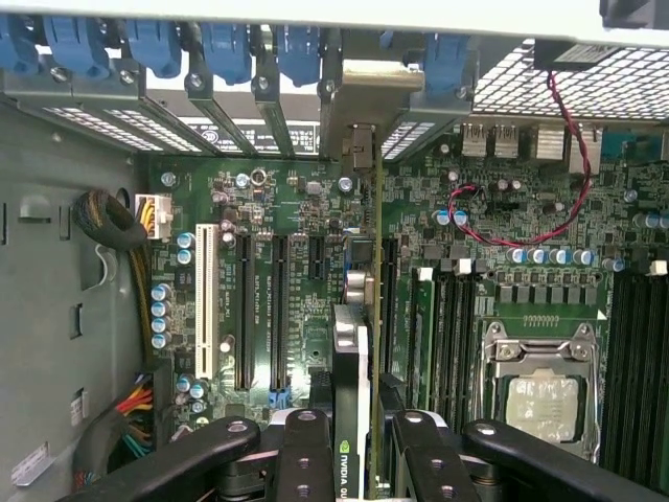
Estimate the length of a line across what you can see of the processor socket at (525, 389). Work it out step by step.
Real span ≈ 7.2 cm
Endpoints: (481, 389), (598, 391)
Span in pixels = √((598 − 481)² + (391 − 389)²) = 117 px
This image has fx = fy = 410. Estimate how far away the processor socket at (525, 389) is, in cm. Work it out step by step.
Distance from the camera = focal length × real span ÷ span in pixels = 410 × 7.2 ÷ 117 = 25.2 cm
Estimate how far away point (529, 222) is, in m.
0.242
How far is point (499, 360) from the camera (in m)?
0.244
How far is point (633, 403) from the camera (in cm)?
25.0
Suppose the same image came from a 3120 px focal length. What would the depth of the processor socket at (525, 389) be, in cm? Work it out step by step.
Distance from the camera = focal length × real span ÷ span in pixels = 3120 × 7.2 ÷ 117 = 192.0 cm
